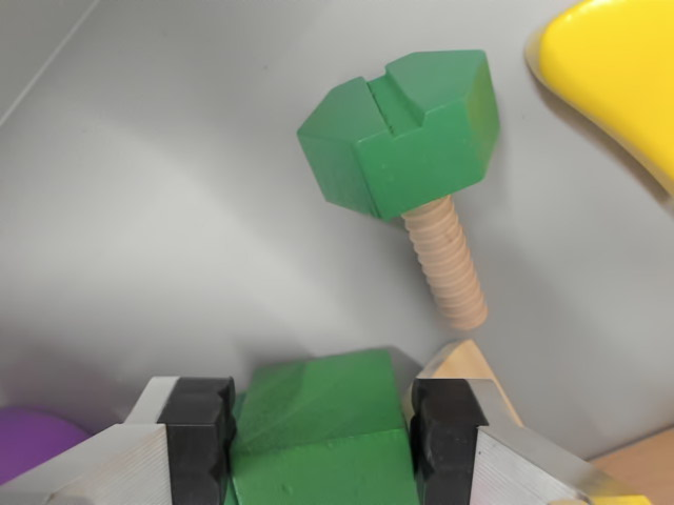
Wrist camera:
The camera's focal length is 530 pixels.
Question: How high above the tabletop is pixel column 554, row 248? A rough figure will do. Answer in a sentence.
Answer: It's 0 inches up.

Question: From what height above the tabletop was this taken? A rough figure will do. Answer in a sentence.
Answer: The camera is at 5 inches.

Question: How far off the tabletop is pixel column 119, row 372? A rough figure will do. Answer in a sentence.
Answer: Its height is 0 inches.

